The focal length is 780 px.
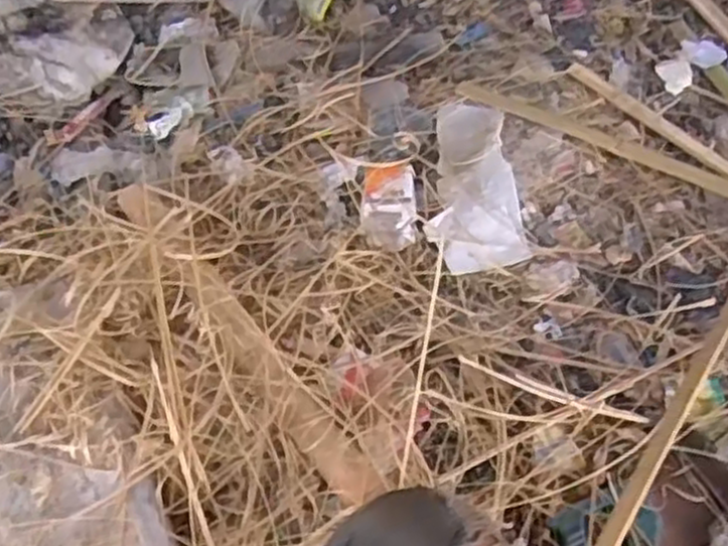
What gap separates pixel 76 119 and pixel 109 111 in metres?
0.046

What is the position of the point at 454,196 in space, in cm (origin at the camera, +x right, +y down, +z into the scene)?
(11.0, -9.2, 94.4)

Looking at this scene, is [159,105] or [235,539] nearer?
[235,539]

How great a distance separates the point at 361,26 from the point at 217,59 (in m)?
0.225

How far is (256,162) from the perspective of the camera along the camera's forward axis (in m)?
0.958

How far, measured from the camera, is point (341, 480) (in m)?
0.703

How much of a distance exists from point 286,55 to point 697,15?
0.624 meters

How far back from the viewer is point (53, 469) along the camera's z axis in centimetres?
65.0

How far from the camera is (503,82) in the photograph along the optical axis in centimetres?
109.0

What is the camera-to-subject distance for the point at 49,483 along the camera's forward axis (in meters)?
0.643

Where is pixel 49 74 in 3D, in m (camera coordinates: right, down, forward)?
(-0.396, -0.251, 0.995)

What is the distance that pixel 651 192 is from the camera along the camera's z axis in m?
0.988

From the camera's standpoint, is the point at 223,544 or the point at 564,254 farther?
the point at 564,254

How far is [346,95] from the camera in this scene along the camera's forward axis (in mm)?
1071

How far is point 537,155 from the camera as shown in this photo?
3.284 ft

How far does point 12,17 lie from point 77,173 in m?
0.241

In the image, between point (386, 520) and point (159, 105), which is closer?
point (386, 520)

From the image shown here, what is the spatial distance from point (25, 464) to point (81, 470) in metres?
0.046

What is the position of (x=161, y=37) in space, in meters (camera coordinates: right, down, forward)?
(-0.291, -0.338, 1.131)

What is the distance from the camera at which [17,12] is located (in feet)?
3.398

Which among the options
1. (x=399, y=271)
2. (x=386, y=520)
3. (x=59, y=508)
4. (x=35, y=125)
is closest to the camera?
(x=386, y=520)

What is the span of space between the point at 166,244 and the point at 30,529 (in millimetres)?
281

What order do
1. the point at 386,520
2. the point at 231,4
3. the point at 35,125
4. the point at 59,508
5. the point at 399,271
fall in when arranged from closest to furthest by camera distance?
the point at 386,520 < the point at 59,508 < the point at 399,271 < the point at 35,125 < the point at 231,4
